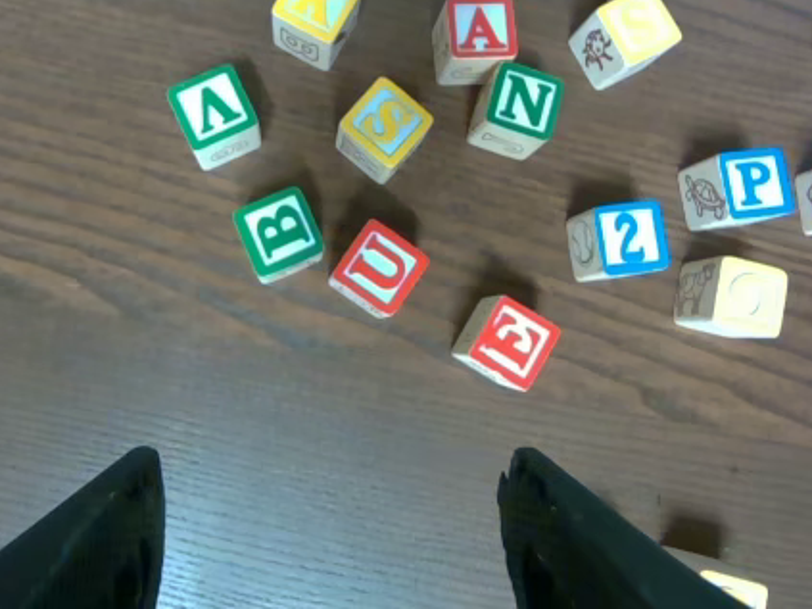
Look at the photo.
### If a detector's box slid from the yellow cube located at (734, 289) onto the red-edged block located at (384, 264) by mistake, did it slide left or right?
left

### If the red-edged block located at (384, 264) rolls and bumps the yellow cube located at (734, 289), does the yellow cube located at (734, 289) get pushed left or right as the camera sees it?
right

